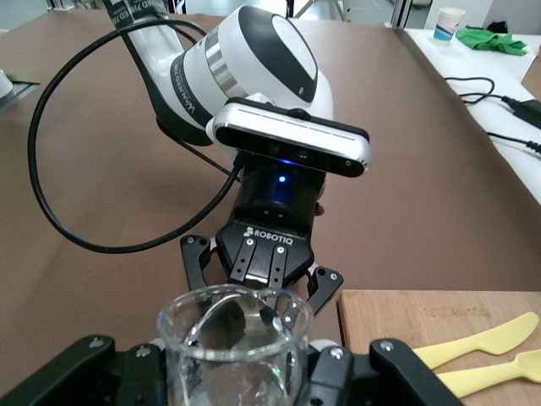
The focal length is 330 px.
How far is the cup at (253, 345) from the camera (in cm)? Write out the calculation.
Real size: about 4.8 cm
Opposite edges: (166, 345), (307, 345)
Apparent size = 307 - 166 = 141 px
Depth = focal length * real size / apparent size = 330 * 4.8 / 141 = 11.2 cm
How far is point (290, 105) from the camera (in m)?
0.291
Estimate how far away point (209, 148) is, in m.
0.555
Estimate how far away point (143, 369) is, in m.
0.101
